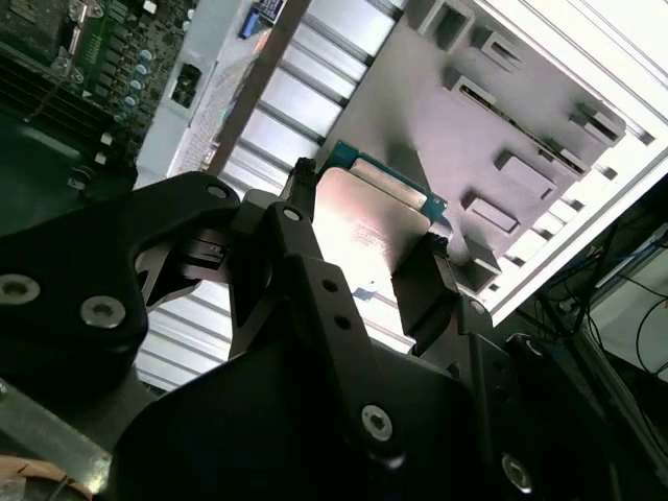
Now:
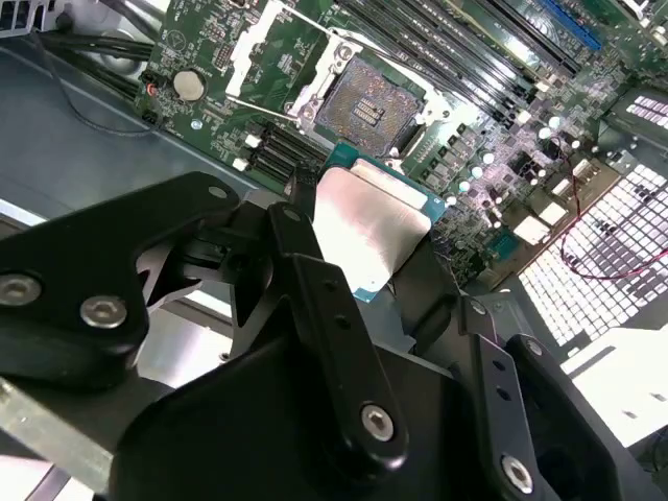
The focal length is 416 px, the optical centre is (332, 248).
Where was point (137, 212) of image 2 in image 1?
on the gripper
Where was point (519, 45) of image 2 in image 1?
out of view
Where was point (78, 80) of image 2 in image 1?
out of view
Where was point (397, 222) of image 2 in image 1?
moved
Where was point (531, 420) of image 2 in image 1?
on the gripper
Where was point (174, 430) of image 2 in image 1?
on the gripper
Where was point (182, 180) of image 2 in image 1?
on the gripper
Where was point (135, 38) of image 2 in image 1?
out of view
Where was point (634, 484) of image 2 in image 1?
on the gripper
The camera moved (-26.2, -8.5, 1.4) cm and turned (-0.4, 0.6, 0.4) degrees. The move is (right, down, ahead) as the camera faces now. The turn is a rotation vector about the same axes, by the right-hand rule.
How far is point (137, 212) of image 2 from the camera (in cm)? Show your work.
Same point in image 1: it moves with the camera, so can't triangulate
Depth by eye ≈ 8.5 cm
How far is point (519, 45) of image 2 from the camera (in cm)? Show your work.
Same point in image 1: out of view, so can't triangulate
Depth by eye ≈ 26.6 cm
